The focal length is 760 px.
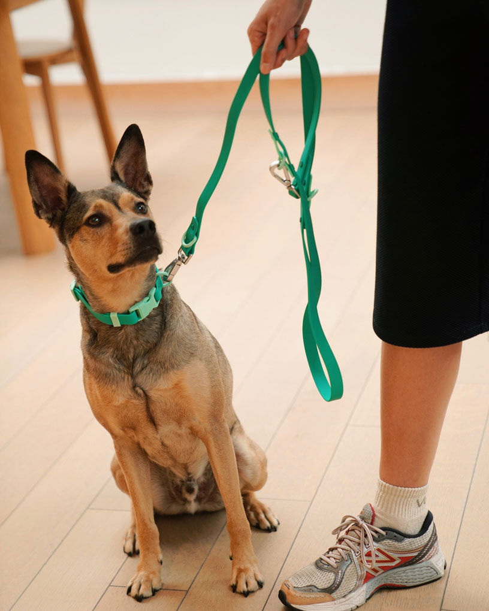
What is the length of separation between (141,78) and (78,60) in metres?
1.68

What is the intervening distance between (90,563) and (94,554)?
0.12ft

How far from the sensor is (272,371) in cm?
263

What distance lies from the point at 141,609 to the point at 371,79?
4.67 metres

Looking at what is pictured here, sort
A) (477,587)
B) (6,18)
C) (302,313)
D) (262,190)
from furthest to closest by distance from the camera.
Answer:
(262,190), (6,18), (302,313), (477,587)

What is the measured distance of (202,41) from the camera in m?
5.99

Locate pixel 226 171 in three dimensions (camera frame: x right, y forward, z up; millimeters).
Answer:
(-112, 4656, 822)

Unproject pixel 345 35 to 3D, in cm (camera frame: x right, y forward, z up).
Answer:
(75, 562, 200)

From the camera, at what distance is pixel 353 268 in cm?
331

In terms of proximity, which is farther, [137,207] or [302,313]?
[302,313]

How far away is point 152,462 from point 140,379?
324 millimetres

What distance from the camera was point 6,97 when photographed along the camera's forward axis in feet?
11.9

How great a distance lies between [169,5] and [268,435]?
180 inches

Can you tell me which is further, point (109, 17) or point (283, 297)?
point (109, 17)

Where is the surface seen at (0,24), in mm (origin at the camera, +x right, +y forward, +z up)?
(-1139, 3547, 1313)

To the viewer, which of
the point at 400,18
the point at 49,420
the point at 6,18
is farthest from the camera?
the point at 6,18

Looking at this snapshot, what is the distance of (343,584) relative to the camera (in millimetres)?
1593

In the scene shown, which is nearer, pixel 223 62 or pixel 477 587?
pixel 477 587

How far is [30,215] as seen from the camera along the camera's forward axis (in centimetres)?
378

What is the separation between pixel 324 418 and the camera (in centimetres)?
233

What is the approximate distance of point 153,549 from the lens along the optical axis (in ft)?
5.81

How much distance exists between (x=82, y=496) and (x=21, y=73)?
92.2 inches

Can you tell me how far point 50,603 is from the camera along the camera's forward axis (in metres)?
1.74
